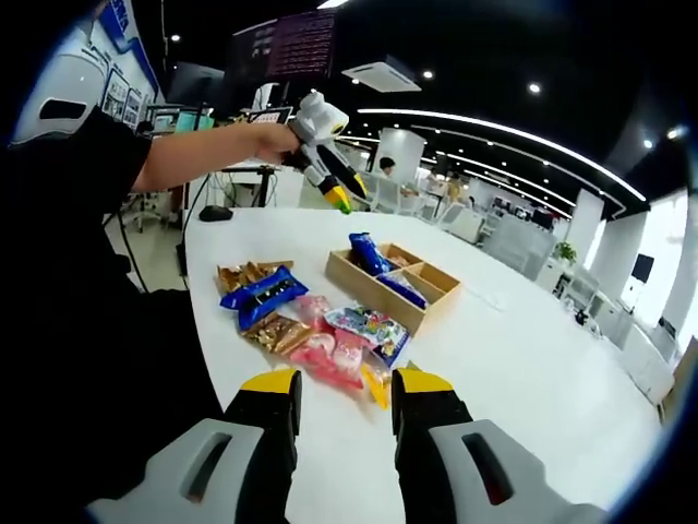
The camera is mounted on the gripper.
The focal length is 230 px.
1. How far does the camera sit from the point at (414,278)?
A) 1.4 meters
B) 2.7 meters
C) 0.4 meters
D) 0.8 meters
C
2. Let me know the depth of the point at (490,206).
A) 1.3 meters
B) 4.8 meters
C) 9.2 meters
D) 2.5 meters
B
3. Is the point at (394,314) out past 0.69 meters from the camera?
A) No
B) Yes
A
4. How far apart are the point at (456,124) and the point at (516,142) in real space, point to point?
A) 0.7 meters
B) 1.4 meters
B
